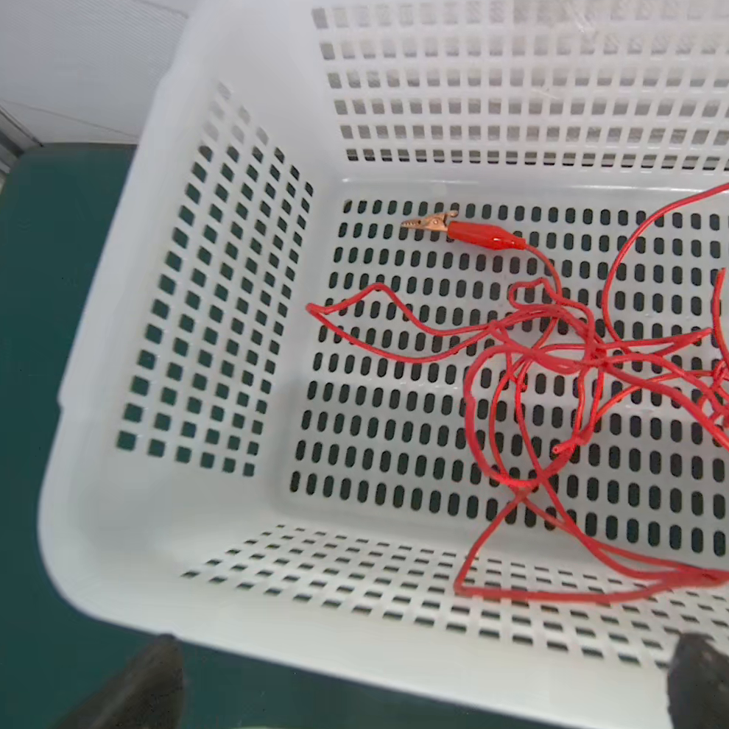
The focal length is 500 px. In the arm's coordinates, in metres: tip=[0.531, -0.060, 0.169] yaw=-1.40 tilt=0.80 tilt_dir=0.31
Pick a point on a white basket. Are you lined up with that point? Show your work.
White basket: at (541, 94)
Going straight down, the gripper lands at: (442, 635)
Error right in the image: about 0.052 m
Error up in the image: about 0.227 m
Image right, in the arm's axes = (cos(yaw), sin(yaw)) = (cos(-1.40), sin(-1.40)) = (0.170, -0.985)
Image up, in the arm's axes = (-sin(yaw), cos(yaw)) = (0.985, 0.170)
Move = error right * image right + error up * image up = 0.052 * (0.170, -0.985) + 0.227 * (0.985, 0.170) = (0.232, -0.013) m
Goal = tip + move = (0.531, -0.060) + (0.232, -0.013) = (0.763, -0.073) m
Distance to move = sqrt(0.232^2 + (-0.013)^2) = 0.232 m
Lined up (within 0.02 m)? 0.232 >= 0.02, so no
